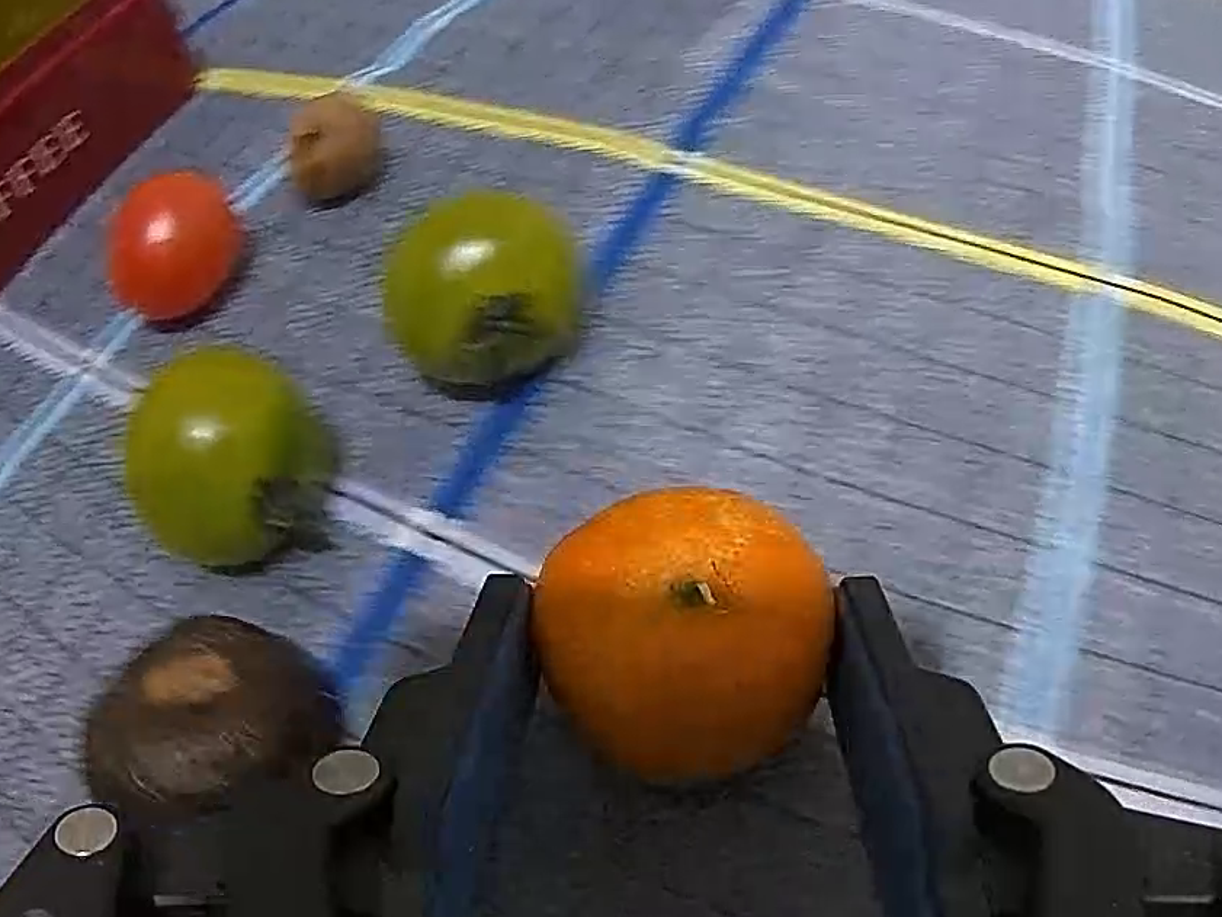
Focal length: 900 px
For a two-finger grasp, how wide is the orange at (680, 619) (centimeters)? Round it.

~4 centimetres

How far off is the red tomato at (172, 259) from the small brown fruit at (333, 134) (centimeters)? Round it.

~5 centimetres

